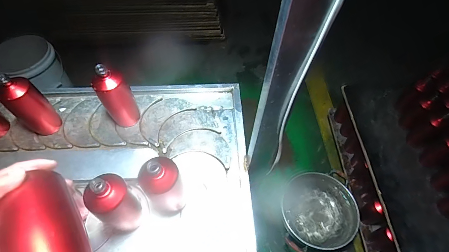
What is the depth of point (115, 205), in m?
0.534
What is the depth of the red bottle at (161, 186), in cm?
58.4
